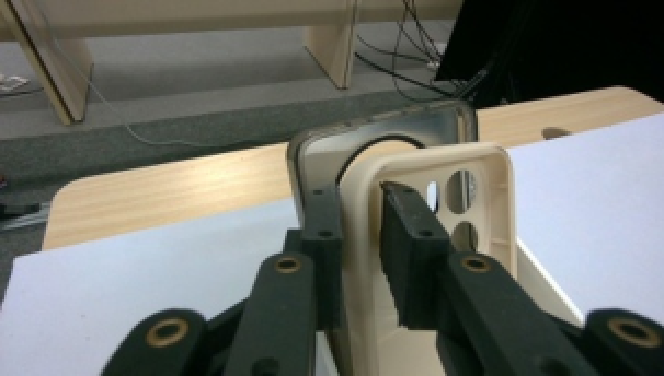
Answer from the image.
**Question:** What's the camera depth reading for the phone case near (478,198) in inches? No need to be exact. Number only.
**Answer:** 5

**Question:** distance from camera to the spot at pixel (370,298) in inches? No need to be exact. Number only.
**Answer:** 4

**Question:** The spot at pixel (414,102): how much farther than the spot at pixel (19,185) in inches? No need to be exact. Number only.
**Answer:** 21

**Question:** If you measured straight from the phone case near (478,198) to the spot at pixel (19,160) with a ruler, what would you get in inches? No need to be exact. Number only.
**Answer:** 64

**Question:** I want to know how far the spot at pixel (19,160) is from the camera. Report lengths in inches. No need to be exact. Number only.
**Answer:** 49

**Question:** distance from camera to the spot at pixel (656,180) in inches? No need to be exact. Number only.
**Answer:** 14

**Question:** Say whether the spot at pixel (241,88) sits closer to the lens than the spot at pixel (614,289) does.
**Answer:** no

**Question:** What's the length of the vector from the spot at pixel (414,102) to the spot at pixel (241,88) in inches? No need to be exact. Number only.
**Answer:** 34

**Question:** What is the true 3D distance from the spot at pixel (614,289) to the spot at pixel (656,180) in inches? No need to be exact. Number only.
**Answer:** 7

